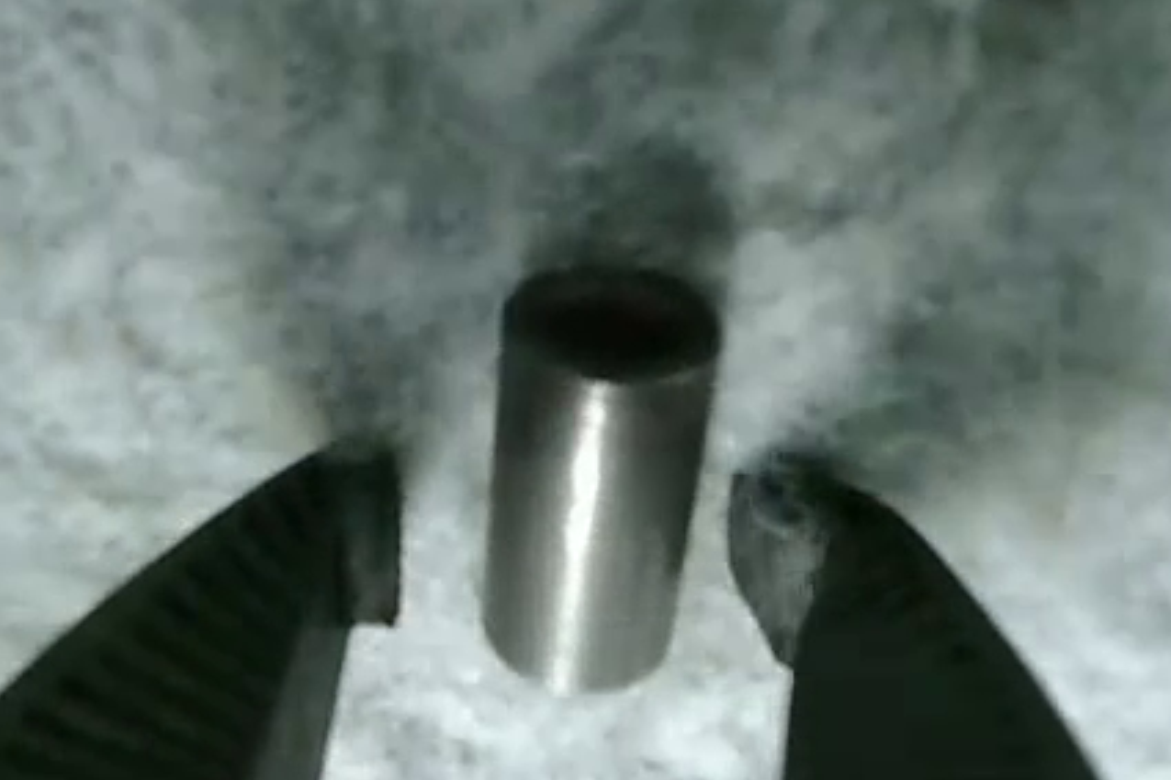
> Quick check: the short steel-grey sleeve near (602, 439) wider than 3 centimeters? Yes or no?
No.
